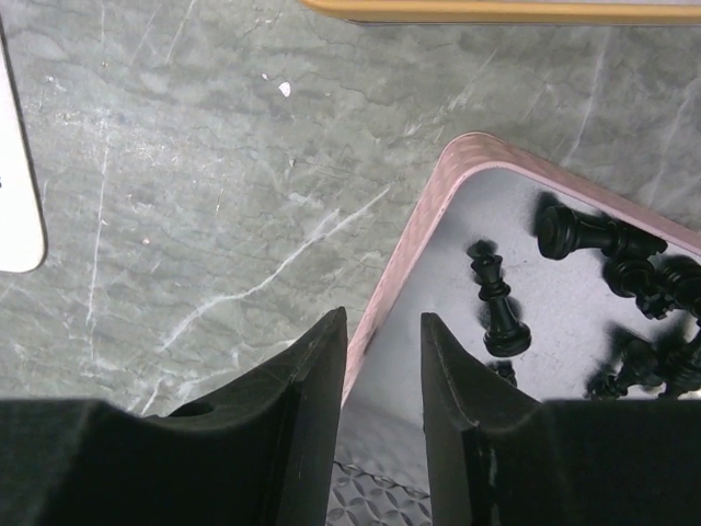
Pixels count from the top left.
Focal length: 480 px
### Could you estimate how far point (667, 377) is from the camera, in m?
0.182 meters

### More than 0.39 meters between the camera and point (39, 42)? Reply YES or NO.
NO

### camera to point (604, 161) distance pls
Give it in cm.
16.6 centimeters

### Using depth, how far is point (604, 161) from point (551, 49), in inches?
1.8 inches

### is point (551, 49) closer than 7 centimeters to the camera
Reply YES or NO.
NO

